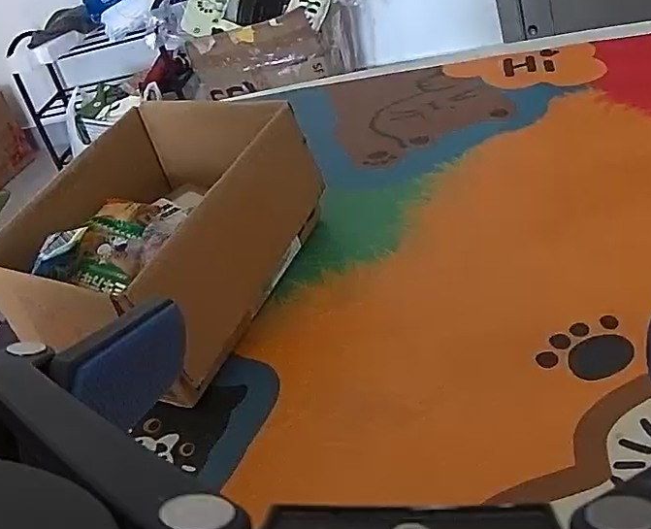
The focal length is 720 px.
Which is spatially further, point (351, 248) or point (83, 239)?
point (351, 248)

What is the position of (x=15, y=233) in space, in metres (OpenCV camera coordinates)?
(-0.216, -0.014, 0.474)

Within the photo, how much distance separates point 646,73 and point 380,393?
15.15 inches

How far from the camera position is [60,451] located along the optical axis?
0.237 feet

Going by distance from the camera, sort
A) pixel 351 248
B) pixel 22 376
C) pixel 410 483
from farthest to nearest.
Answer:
1. pixel 351 248
2. pixel 410 483
3. pixel 22 376

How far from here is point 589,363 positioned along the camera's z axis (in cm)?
37.1

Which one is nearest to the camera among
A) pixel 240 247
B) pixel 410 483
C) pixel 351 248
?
pixel 410 483

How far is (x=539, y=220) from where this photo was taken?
47.4 centimetres

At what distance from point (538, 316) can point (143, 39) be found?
193.6 centimetres

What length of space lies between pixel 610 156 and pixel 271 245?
0.255 m

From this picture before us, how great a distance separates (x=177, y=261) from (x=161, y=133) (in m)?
0.201

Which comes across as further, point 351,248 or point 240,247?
point 351,248

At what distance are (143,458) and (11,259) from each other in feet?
1.468

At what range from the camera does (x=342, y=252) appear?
514 mm

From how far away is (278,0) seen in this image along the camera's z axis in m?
1.849

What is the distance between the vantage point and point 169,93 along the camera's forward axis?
2169mm

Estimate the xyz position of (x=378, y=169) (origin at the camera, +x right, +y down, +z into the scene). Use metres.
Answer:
(0.043, -0.077, 0.583)

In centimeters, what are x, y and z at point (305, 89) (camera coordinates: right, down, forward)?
(-2.2, -18.1, 74.4)

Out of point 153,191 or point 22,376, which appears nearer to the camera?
point 22,376

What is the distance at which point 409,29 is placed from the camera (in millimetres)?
2103

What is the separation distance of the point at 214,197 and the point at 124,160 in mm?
167

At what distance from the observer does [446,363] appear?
0.406 meters

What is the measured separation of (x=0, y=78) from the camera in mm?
2537
